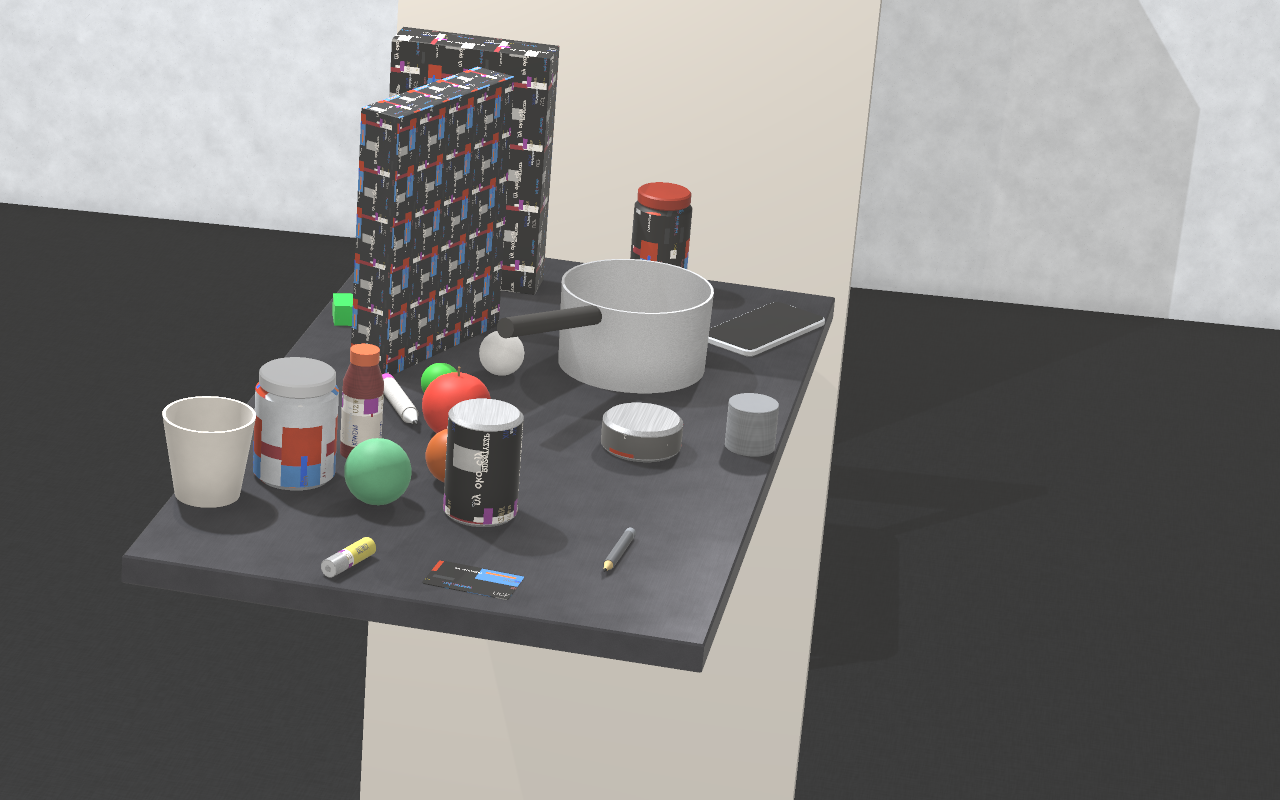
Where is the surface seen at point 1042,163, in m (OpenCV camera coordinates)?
(0.820, -0.482, 6.329)

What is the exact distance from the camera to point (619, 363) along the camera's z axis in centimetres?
340.3

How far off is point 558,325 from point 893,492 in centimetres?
227.3

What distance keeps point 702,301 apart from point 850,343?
8.835 feet

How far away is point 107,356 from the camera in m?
5.812

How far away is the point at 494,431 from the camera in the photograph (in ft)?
9.928

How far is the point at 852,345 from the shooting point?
20.200 feet

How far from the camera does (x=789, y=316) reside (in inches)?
143.57

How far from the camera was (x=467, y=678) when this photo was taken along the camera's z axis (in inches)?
161.44

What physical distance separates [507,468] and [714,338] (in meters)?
0.573

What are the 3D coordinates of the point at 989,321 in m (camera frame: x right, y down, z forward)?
(0.713, -0.160, 6.339)

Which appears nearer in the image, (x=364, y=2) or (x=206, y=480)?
(x=206, y=480)

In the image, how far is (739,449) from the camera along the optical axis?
10.760ft

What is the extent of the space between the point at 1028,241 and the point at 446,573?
3.601 metres

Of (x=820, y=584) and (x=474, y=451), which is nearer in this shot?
(x=474, y=451)

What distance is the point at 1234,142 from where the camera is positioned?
6.281 meters

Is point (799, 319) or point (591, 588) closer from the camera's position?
point (591, 588)
